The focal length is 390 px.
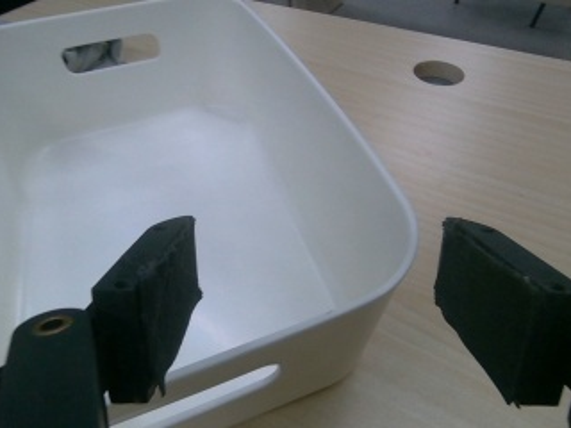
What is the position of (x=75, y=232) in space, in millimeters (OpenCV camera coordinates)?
(-142, 13, 259)

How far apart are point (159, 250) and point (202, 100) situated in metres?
0.294

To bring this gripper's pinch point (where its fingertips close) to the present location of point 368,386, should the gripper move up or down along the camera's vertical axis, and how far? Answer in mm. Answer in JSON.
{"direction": "down", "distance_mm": 78}

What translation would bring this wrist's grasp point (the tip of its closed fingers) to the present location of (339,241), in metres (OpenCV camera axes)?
(0.023, 0.007, 0.105)

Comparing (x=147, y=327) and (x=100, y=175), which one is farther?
(x=100, y=175)

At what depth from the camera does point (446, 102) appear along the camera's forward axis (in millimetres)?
360

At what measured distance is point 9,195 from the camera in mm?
264

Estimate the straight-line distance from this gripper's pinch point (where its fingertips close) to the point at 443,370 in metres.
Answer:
0.135

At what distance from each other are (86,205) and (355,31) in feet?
1.177

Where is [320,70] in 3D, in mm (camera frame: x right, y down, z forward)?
(36, -149, 401)

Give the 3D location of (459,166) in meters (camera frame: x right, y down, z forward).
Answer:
(0.135, -0.037, 0.302)

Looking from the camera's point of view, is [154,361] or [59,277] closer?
[154,361]

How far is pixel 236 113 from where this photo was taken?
1.104 feet

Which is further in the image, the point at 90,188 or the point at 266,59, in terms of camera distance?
the point at 90,188

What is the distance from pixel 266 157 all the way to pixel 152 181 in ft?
0.289

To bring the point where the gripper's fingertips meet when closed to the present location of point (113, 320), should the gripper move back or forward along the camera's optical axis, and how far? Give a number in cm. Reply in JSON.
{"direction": "back", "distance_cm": 4.8}

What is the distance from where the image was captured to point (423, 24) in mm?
2021

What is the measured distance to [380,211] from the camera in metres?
0.172

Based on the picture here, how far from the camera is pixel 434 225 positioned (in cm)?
26.3

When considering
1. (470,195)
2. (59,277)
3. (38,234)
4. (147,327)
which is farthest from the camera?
(470,195)

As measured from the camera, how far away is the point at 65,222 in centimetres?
26.5

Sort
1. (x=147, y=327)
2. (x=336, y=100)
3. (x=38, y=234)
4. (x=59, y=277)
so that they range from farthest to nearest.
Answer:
1. (x=336, y=100)
2. (x=38, y=234)
3. (x=59, y=277)
4. (x=147, y=327)

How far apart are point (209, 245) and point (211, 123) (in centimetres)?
12.9

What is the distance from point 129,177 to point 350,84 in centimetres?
22.7

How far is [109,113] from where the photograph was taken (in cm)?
32.3

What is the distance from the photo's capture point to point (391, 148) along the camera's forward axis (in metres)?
0.317

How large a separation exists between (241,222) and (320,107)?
0.315 ft
